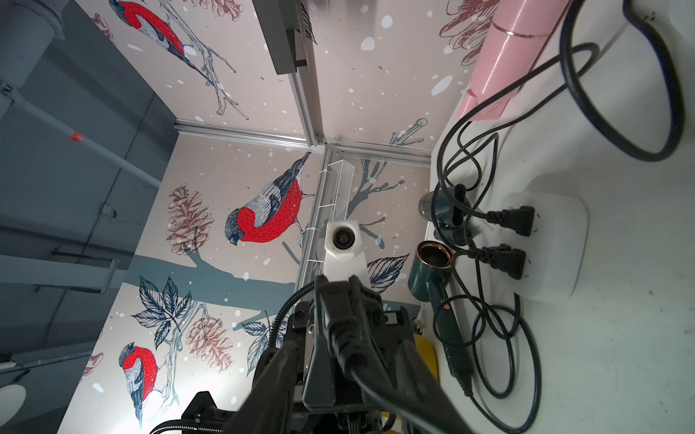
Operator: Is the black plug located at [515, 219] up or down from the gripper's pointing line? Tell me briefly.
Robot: The gripper should go down.
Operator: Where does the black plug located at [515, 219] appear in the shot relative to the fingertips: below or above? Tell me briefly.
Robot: The black plug located at [515, 219] appears above the fingertips in the shot.
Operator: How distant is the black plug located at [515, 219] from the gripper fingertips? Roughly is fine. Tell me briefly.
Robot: Looks like 225mm.
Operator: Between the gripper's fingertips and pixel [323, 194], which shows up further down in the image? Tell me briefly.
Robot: The gripper's fingertips are further down in the image.
